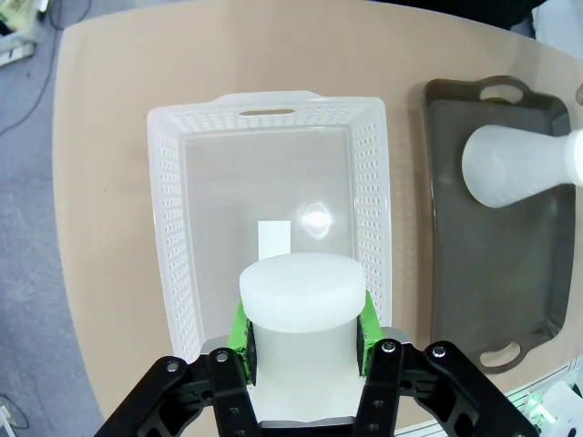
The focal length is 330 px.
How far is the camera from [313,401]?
119mm

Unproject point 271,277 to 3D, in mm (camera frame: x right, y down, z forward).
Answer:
(-8, 21, 126)

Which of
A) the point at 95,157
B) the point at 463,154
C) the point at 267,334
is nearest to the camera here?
the point at 267,334

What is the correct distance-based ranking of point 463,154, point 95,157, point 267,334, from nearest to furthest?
point 267,334 < point 95,157 < point 463,154

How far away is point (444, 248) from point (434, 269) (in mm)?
28

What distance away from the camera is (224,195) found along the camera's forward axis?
13.56 inches

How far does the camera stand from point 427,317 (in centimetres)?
38.6

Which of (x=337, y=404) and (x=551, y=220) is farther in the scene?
(x=551, y=220)

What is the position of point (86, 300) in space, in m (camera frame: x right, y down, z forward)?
(-0.250, 0.095, 0.341)

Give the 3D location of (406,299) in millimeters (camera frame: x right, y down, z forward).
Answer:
(140, 93, 379)

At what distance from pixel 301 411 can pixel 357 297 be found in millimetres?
54

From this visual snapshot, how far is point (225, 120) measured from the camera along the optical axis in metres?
0.31

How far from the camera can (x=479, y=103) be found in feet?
1.18

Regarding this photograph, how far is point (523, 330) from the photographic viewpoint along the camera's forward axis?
41.2cm

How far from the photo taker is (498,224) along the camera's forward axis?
1.251 ft

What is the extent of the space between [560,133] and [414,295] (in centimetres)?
34.4

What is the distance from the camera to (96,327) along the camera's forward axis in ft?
1.13

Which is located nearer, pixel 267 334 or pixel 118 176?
pixel 267 334

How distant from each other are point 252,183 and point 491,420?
0.31m

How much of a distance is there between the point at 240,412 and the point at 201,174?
0.951ft

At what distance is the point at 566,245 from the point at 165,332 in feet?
1.92

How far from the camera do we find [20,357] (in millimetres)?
1147
